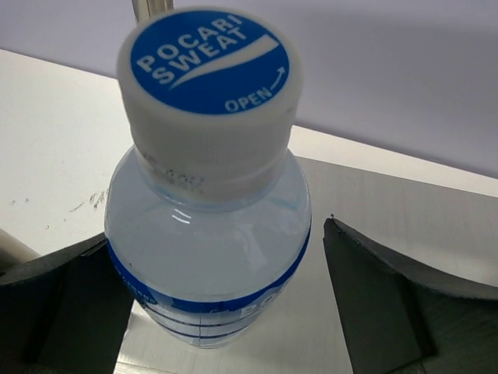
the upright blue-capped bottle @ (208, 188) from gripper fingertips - 8.1 cm.
